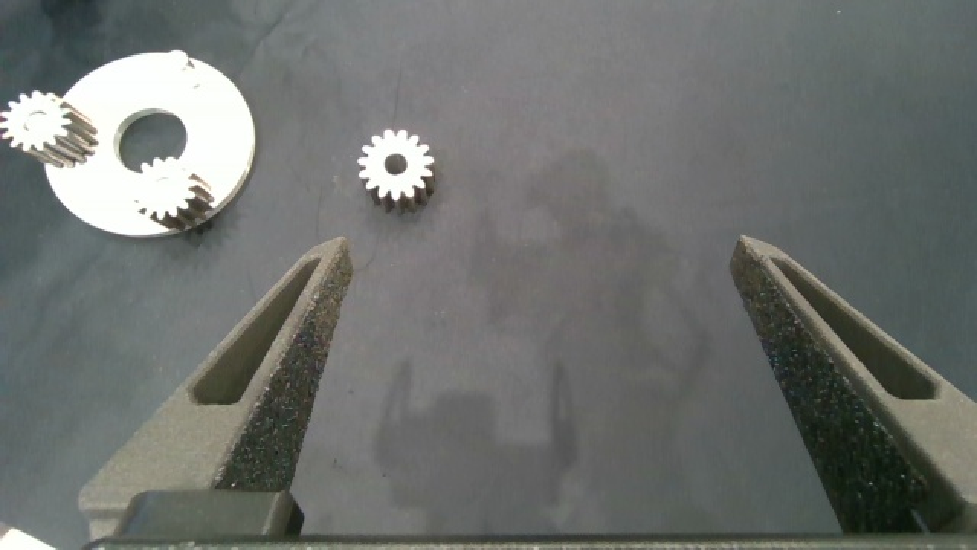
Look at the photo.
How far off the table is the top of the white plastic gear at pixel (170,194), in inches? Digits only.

1.3

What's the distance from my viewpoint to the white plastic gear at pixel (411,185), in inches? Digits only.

13.3

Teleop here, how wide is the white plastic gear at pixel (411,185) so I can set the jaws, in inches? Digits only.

1.9

